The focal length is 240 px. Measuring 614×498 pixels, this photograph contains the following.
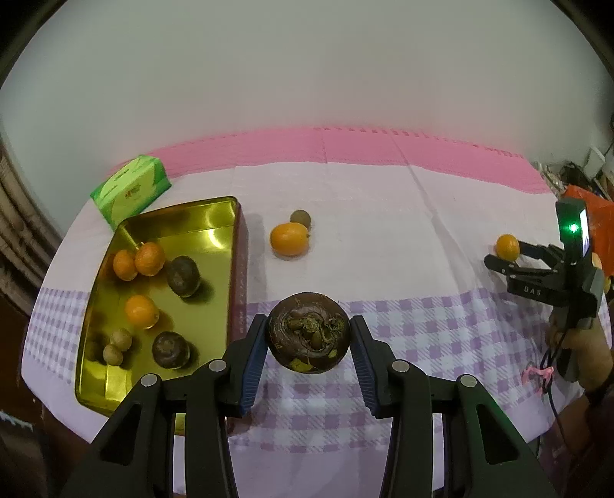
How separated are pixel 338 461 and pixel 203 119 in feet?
1.973

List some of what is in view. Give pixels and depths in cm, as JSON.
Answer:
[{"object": "dark round fruit", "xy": [309, 332], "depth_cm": 10.0}, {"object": "table", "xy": [384, 215], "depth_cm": 29.1}, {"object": "gold tin", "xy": [215, 218], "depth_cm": 27.0}]

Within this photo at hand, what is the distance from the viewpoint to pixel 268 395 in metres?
0.172

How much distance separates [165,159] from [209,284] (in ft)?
1.220

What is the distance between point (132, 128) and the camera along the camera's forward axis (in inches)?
15.41

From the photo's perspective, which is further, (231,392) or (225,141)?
(225,141)

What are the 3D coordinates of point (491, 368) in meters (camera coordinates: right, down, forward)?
(0.187, 0.111, 0.167)

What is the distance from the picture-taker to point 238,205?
0.241 m

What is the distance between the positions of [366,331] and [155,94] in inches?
22.90

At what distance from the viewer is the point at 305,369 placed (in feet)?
0.328

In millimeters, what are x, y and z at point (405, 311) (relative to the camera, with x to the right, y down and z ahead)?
(95, 51, 214)

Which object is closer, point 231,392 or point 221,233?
point 231,392

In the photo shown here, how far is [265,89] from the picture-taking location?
0.376 m

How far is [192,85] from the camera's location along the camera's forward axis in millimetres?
344

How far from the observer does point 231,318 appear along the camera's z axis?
0.179 meters

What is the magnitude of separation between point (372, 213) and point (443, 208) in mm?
115

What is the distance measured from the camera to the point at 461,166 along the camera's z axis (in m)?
0.376
